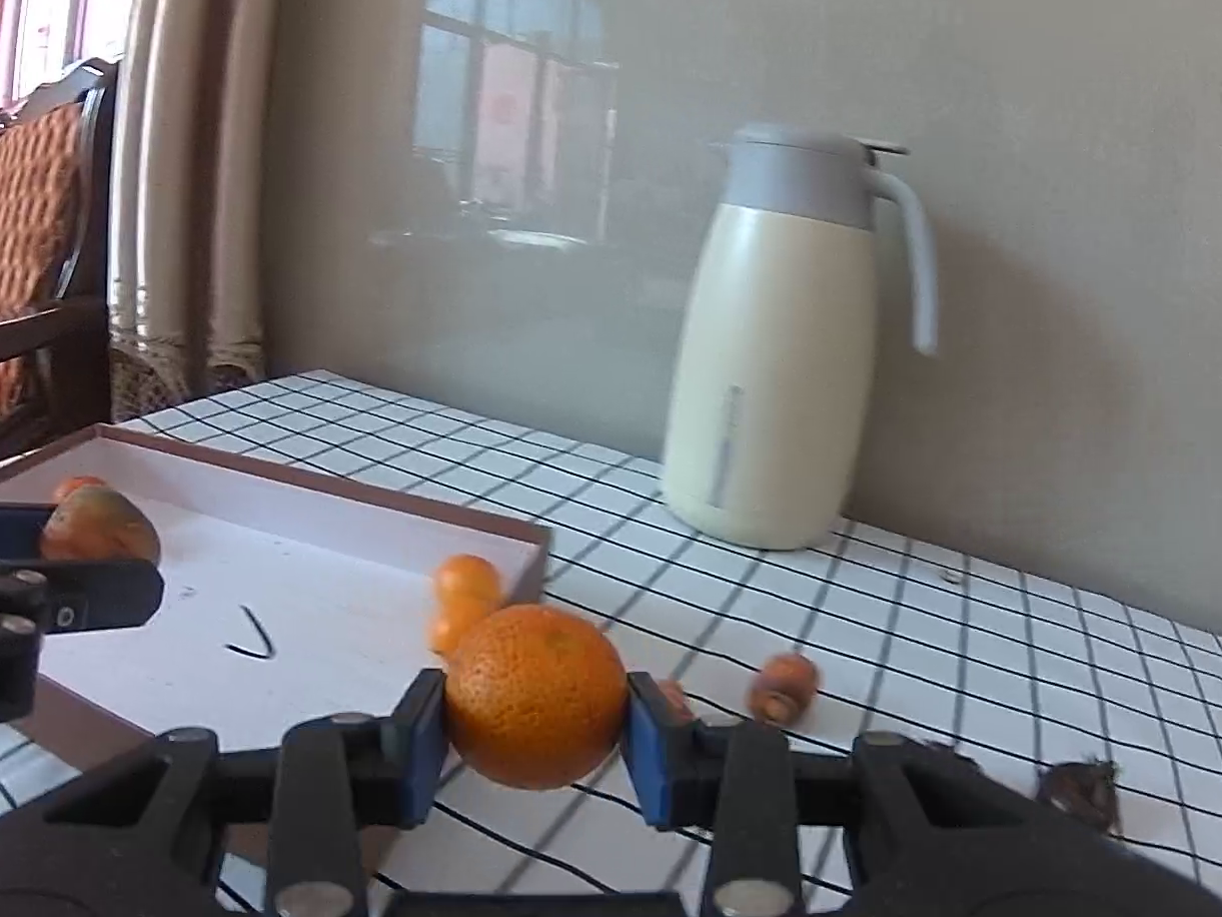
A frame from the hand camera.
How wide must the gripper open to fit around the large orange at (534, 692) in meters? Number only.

0.032

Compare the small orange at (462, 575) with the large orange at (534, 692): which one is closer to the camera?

large orange

